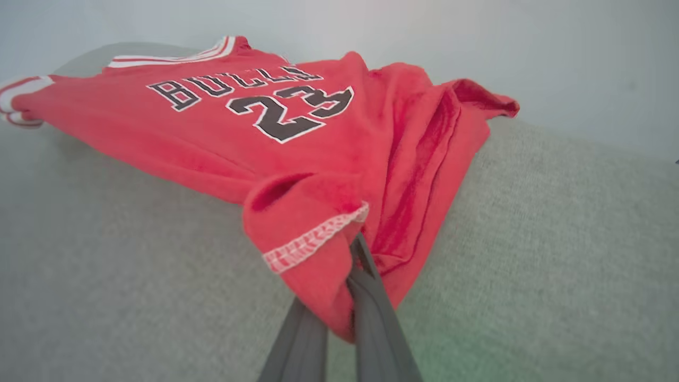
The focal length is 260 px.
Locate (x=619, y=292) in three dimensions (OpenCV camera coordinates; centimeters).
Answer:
(15.4, 5.6, 13.5)

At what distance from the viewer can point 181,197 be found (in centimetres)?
19.3

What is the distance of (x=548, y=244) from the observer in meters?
0.153

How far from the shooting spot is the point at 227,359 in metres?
0.127

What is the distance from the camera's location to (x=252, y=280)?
0.488ft

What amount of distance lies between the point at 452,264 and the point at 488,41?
28.6 centimetres

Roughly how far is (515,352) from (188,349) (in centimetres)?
16.1

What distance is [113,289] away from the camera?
0.508ft

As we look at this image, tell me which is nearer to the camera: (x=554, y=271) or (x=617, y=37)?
(x=554, y=271)

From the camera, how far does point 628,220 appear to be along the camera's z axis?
0.532ft

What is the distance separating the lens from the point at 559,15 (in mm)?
252

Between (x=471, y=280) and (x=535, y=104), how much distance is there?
0.307 m

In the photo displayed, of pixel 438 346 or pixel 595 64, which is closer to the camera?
pixel 438 346

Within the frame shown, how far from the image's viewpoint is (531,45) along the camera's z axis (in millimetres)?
283

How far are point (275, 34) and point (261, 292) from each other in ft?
1.351

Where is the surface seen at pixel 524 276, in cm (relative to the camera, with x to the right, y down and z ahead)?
(10.3, 4.8, 14.2)

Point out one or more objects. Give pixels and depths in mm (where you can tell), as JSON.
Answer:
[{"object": "pale wall", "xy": [530, 53], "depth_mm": 289}, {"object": "garment", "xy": [222, 122]}]

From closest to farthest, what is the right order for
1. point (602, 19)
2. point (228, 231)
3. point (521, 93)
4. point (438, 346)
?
1. point (438, 346)
2. point (228, 231)
3. point (602, 19)
4. point (521, 93)
